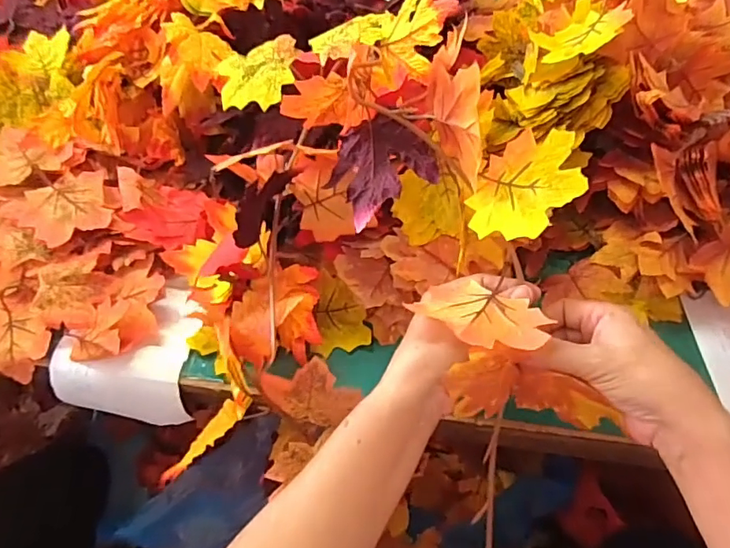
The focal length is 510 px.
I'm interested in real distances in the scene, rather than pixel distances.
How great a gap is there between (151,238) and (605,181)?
18.19 inches

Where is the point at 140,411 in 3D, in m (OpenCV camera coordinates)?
(-0.222, 0.136, 0.539)

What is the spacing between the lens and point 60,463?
3.191ft

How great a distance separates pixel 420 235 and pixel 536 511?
67.3 centimetres

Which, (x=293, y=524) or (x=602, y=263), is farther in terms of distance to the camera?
(x=602, y=263)

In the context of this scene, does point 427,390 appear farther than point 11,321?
No

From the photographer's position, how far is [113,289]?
543 millimetres

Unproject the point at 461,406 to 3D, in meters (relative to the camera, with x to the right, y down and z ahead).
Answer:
(0.067, 0.091, 0.358)

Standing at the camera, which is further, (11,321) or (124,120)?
(124,120)

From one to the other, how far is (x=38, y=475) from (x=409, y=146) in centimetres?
92.1

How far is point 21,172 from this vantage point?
57.8 cm

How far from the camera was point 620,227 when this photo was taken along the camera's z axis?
495 mm

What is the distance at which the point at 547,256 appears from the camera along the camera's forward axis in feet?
1.714

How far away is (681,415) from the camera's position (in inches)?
11.58

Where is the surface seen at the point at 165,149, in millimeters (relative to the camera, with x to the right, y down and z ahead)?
(-222, -140, 586)

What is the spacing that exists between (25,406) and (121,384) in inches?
23.20

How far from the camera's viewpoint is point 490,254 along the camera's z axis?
0.454 m

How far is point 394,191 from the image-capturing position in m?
0.381

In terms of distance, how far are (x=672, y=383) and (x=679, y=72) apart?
0.338 m

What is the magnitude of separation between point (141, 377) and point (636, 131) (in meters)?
0.528

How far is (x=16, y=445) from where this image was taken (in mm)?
1003

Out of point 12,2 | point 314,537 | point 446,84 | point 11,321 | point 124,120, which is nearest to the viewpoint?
point 314,537

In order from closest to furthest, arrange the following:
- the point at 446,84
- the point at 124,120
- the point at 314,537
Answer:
1. the point at 314,537
2. the point at 446,84
3. the point at 124,120
